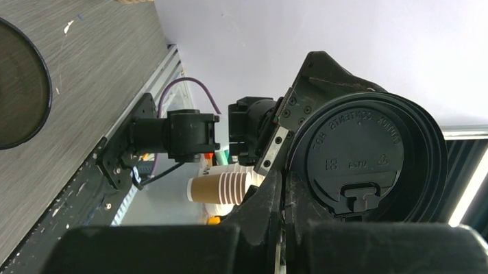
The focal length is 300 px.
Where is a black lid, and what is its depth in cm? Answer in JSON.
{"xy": [22, 78], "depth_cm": 22.6}
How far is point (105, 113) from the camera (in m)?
0.46
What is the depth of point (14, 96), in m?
0.23
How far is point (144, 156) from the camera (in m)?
0.56
